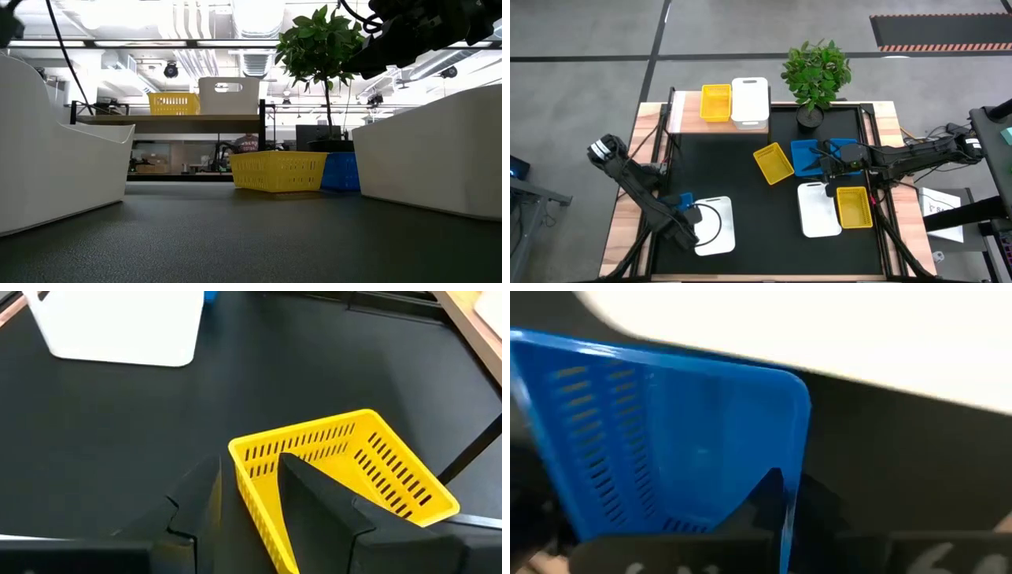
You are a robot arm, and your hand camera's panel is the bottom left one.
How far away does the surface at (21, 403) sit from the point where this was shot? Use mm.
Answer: 327 mm
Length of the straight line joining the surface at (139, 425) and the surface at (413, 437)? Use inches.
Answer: 12.1 in
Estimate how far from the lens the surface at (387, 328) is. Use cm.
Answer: 56.3 cm
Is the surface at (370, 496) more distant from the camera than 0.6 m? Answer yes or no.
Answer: no
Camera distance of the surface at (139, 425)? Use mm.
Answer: 337 mm
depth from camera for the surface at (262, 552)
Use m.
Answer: 0.273 m
